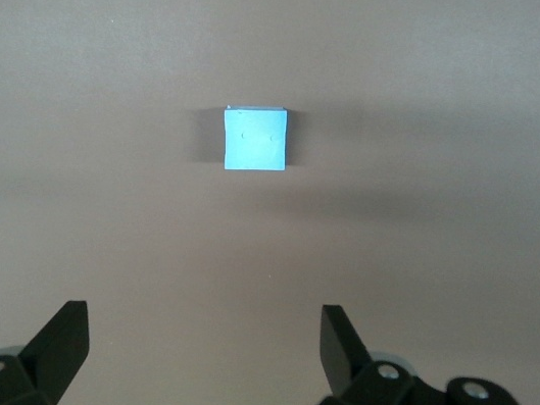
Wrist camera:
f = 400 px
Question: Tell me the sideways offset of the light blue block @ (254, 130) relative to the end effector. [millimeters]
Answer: It's 34 millimeters to the right.

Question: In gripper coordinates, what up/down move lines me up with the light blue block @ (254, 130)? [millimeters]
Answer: Shift 89 millimeters up.

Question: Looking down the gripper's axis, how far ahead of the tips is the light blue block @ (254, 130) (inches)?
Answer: Roughly 9.2 inches ahead of the tips.

